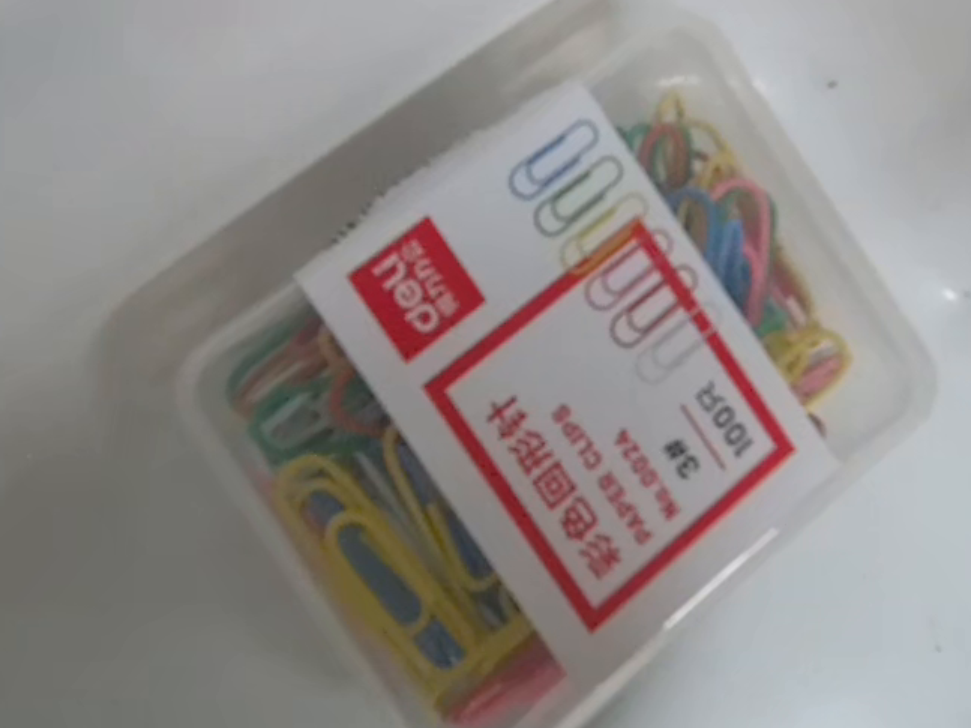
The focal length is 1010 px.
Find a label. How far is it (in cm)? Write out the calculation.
Position in the image: (607, 431)
Edges: (430, 169), (715, 580)
Size in pixels = √((715 - 430)² + (580 - 169)²) = 500 px
Actual size ≈ 4.9 cm
Depth = focal length · actual size / size in pixels = 1010 · 4.9 / 500 = 9.9 cm
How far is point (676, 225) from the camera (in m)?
0.105
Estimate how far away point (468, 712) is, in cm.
10.7
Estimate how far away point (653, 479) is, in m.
0.103
